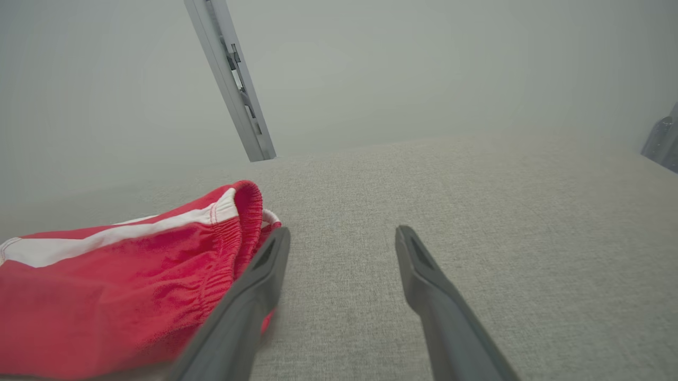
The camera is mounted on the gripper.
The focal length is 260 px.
<question>Find the grey post. Give the pixel, then the depth in mm.</question>
<answer>(233, 79), 574 millimetres</answer>
<question>Which sits further from the lens, pixel (378, 293) or pixel (228, 354)? Reply in plain English.</question>
<answer>Pixel (378, 293) is farther.</answer>
